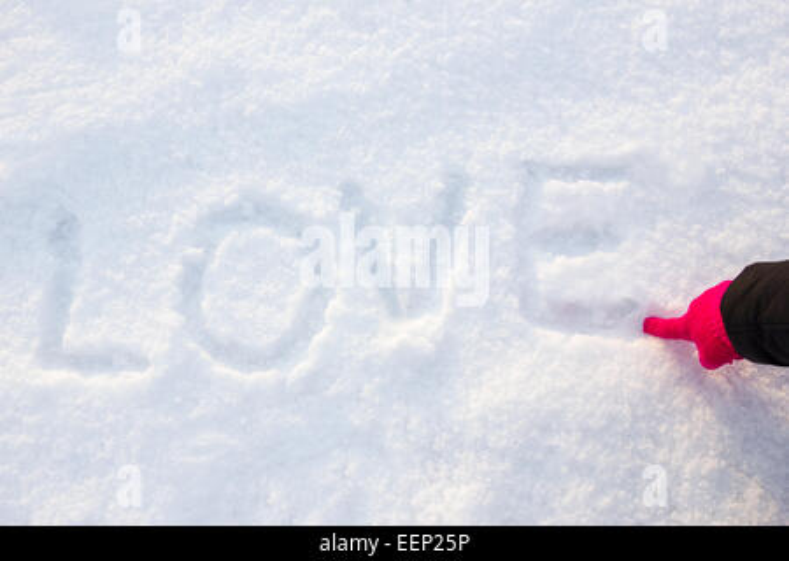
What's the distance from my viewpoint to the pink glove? 1.18 m
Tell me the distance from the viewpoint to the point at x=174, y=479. 1.24 m
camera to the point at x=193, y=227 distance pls 1.29 m
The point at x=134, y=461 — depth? 1.24 m
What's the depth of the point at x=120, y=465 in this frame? 1.24 m
